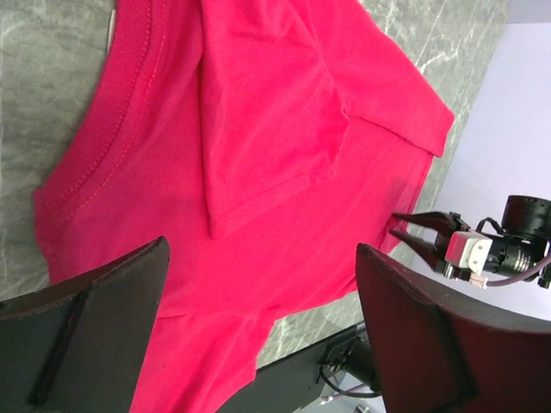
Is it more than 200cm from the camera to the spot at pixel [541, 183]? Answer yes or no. no
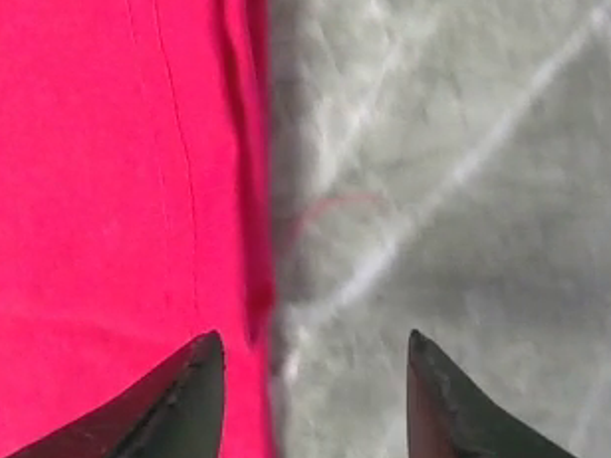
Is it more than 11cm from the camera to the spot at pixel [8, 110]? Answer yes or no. yes
